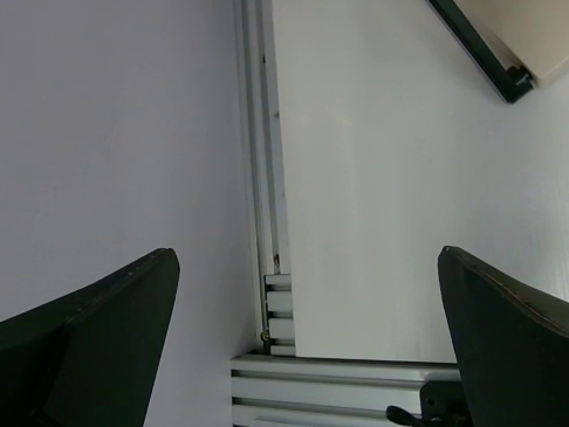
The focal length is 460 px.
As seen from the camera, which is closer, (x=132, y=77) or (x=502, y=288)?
(x=502, y=288)

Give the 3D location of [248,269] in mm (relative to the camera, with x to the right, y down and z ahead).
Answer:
(-42, 66, 543)

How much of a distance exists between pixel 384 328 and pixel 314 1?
0.345 m

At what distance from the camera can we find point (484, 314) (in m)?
0.109

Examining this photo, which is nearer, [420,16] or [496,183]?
[496,183]

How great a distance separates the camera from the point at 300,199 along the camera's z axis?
48.3cm

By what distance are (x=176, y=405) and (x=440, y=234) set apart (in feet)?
0.970

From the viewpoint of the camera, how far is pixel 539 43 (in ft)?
1.149

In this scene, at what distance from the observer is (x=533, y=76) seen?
356 millimetres

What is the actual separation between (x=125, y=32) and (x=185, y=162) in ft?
0.452

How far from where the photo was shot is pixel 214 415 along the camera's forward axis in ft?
1.603

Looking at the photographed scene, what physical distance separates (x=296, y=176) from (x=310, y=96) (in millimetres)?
85

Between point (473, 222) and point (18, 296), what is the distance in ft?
1.187

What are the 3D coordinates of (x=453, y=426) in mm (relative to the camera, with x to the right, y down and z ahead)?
(146, 184, 392)

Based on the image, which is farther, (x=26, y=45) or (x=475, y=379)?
(x=26, y=45)

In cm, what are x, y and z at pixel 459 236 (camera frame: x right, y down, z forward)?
(15.6, 2.1, 40.1)

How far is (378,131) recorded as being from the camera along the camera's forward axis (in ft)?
1.449

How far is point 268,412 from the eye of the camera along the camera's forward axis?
19.24 inches

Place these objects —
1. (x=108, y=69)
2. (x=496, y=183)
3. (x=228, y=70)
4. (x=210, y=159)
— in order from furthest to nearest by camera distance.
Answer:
(x=228, y=70) > (x=210, y=159) > (x=108, y=69) > (x=496, y=183)

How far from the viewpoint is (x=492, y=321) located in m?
0.104

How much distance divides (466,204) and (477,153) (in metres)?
0.045

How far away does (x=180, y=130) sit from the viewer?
48.6 cm

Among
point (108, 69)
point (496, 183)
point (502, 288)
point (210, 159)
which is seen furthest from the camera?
point (210, 159)
